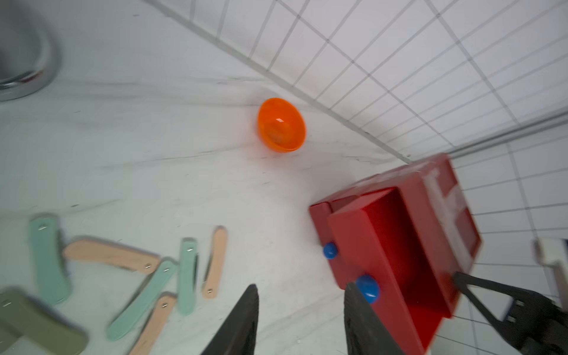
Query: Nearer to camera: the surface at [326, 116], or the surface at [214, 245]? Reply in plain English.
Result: Between the surface at [214, 245] and the surface at [326, 116], the nearer to the camera turns out to be the surface at [214, 245].
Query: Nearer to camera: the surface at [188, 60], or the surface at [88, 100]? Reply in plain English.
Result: Between the surface at [88, 100] and the surface at [188, 60], the nearer to the camera turns out to be the surface at [88, 100].
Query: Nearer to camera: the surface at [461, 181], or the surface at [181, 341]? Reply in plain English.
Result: Between the surface at [181, 341] and the surface at [461, 181], the nearer to the camera turns out to be the surface at [181, 341].
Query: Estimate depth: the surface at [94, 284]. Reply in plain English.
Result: The estimated depth of the surface at [94, 284] from the camera is 25.7 centimetres.
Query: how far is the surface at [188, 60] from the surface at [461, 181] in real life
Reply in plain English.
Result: From the surface at [461, 181] to the surface at [188, 60] it is 84.1 centimetres.
